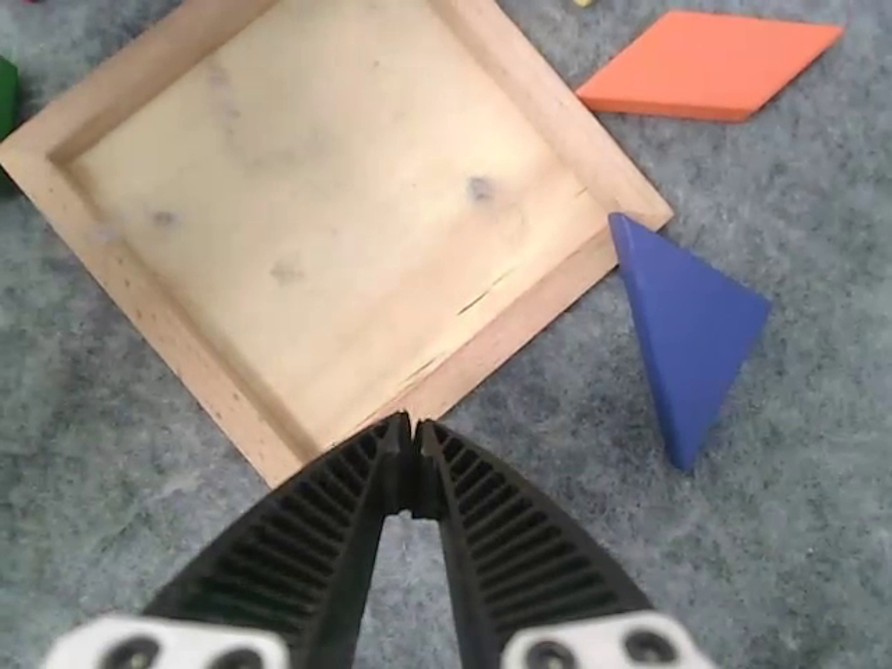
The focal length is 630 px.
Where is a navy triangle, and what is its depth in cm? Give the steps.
Location: (683, 336)
Endpoints: (640, 345), (767, 312)
Size in the image = √((767 - 640)² + (345 - 312)²) = 131 px
Actual size ≈ 3.3 cm
Depth = focal length × actual size / size in the image = 630 × 3.3 / 131 = 15.9 cm
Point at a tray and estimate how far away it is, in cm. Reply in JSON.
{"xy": [560, 120], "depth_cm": 17.0}
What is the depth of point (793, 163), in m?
0.175
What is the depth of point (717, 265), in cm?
17.3
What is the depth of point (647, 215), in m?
0.170
